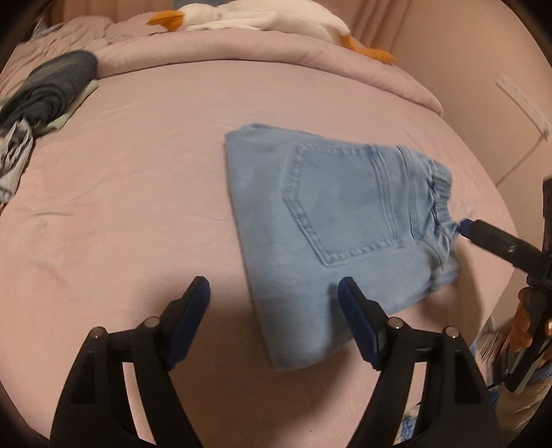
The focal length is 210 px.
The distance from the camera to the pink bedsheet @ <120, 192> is 14.7cm.
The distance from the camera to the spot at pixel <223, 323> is 11.6cm.
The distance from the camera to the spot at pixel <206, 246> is 14.2cm.
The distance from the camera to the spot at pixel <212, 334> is 11.1cm.
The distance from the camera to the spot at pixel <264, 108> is 26.2cm.
